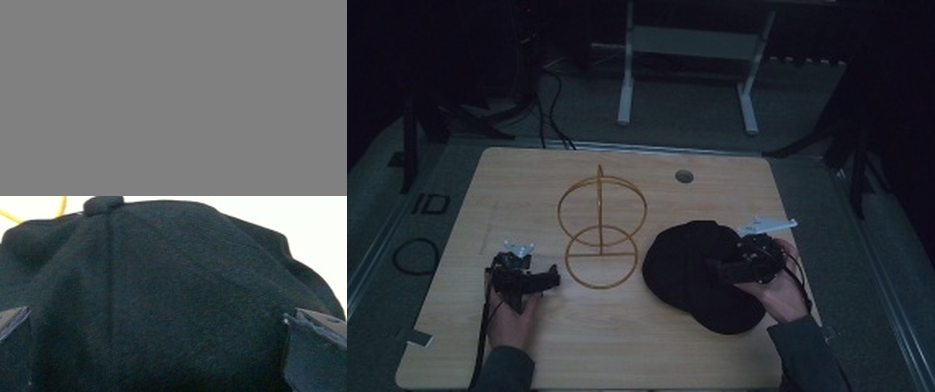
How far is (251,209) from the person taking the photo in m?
0.30

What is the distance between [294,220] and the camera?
299 mm

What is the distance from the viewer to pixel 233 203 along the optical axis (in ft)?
1.00

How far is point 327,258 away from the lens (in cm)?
28.0

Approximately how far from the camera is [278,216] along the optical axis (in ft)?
0.99

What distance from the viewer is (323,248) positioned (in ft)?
0.94

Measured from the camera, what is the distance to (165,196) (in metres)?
0.30

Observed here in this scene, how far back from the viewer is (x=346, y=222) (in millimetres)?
302

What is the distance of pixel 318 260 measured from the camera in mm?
279
